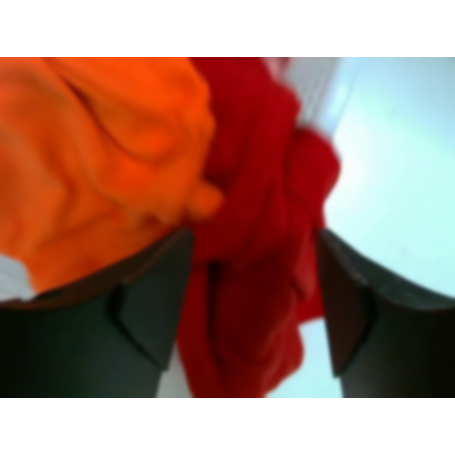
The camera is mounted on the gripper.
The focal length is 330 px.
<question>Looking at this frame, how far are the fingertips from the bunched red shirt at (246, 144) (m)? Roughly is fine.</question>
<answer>0.05 metres</answer>
